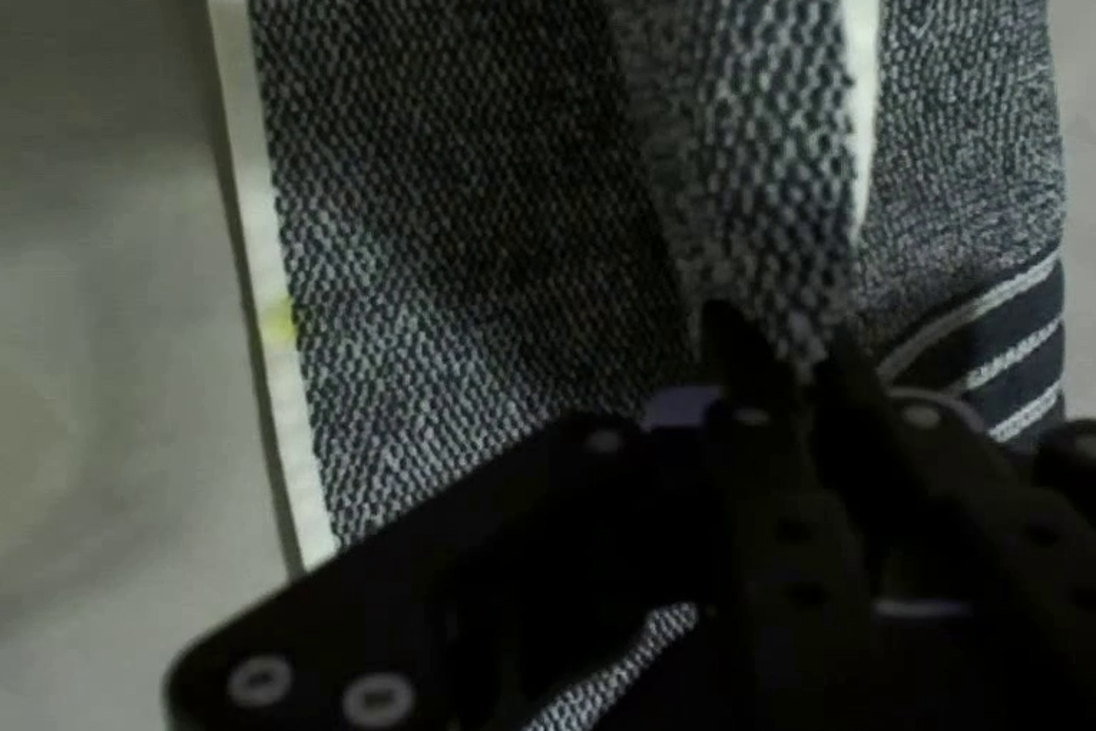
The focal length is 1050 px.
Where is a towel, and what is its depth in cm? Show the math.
Location: (585, 123)
Edge pixels: (238, 193), (1048, 48)
Apparent size = sqrt((1048 - 238)**2 + (193 - 48)**2) = 823 px
Real size ~ 22.6 cm
Depth = focal length * real size / apparent size = 1050 * 22.6 / 823 = 28.8 cm
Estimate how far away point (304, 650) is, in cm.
8.7
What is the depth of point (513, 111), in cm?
25.6
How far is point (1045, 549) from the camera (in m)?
0.096
